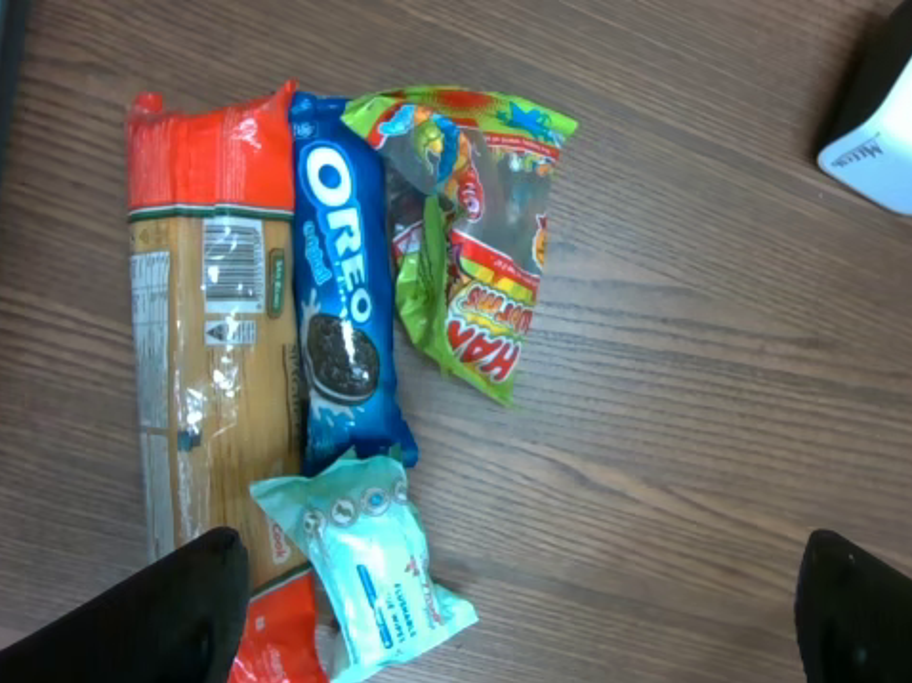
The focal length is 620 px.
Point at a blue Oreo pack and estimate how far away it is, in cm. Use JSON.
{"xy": [342, 266], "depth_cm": 30.6}
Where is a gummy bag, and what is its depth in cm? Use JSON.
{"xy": [468, 142], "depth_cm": 28.5}
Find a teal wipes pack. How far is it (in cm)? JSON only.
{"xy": [346, 514], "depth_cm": 29.5}
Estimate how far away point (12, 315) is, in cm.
30.6
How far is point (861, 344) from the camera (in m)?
0.41
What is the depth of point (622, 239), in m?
0.38
